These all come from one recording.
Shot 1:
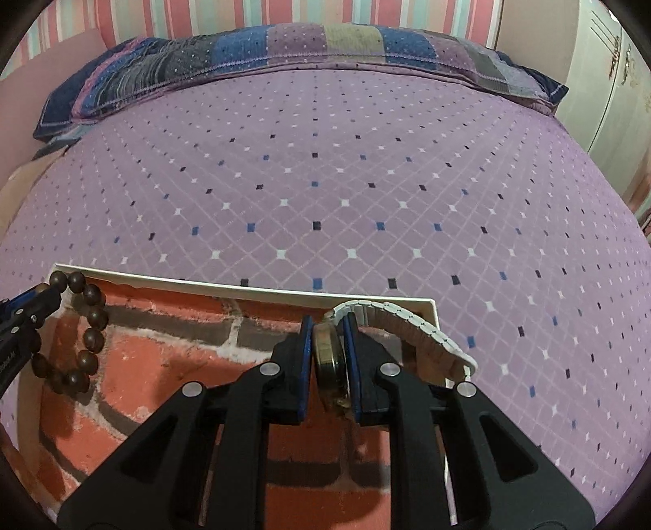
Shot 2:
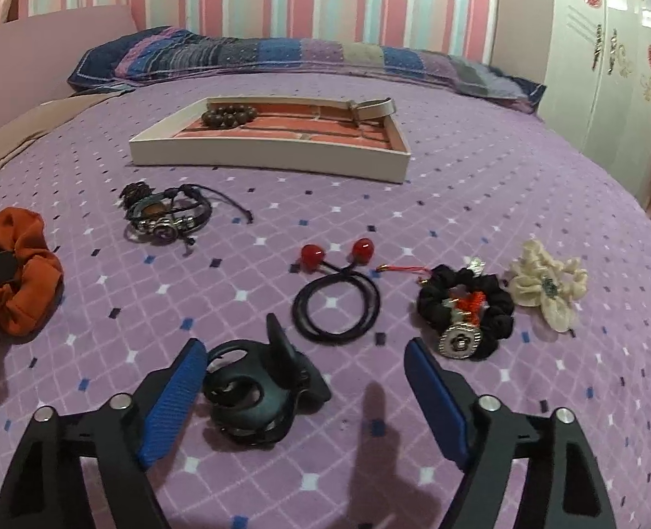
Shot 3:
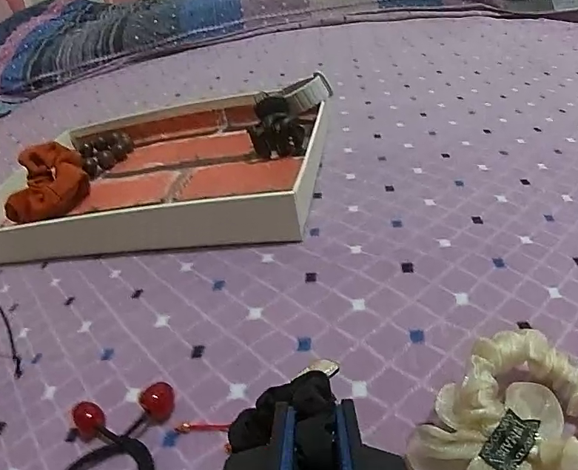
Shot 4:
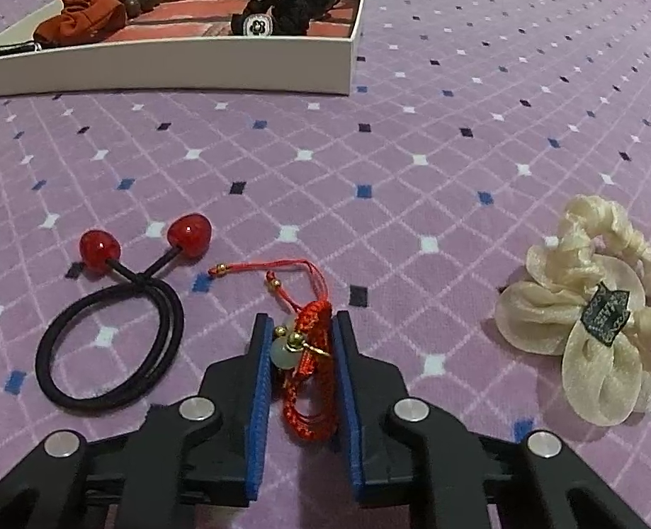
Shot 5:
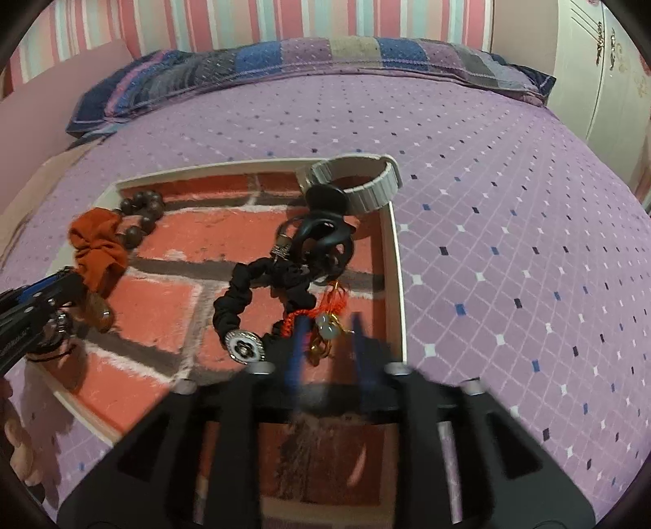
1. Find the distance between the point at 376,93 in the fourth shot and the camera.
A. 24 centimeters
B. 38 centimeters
A
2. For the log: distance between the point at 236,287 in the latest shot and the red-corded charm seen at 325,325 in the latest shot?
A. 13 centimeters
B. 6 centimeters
B
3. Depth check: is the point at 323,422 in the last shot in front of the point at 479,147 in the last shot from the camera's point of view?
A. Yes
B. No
A
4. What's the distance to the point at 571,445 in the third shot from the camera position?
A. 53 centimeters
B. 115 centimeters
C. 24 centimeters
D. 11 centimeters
D
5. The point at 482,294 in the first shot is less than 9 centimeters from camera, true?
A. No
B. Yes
A
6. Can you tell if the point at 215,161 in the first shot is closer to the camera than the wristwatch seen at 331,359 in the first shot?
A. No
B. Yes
A
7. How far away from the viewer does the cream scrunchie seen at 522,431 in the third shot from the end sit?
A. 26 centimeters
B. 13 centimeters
B
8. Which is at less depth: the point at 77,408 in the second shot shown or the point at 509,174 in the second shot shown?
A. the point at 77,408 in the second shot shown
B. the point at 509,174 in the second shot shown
A
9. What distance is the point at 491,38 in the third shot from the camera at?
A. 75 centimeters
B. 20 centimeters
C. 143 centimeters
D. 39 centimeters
A
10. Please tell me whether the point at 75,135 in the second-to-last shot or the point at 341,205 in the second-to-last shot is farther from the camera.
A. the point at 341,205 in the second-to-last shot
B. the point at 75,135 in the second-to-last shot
B
